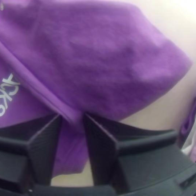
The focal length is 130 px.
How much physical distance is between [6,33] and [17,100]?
7.2 cm

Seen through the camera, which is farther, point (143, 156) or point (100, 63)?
point (100, 63)

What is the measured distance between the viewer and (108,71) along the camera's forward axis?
0.112 meters

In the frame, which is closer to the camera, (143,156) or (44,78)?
(143,156)

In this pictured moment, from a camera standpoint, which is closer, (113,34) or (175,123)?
(113,34)

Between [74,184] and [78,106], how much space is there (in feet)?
0.455

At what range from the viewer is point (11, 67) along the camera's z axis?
9.2cm

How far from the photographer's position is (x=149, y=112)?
0.141 metres

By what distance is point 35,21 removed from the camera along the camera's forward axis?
95mm

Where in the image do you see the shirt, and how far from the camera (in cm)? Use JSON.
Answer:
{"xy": [103, 54], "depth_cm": 10.8}

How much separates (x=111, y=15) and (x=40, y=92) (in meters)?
0.104

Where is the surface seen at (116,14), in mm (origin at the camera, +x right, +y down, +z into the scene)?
(24, -85, 108)

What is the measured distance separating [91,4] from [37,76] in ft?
0.297

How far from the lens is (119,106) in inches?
4.82

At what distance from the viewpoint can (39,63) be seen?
0.334 feet

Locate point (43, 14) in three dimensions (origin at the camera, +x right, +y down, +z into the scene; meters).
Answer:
(-0.050, -0.082, 0.094)

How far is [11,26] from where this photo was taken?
0.090 m

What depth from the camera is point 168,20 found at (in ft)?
0.406
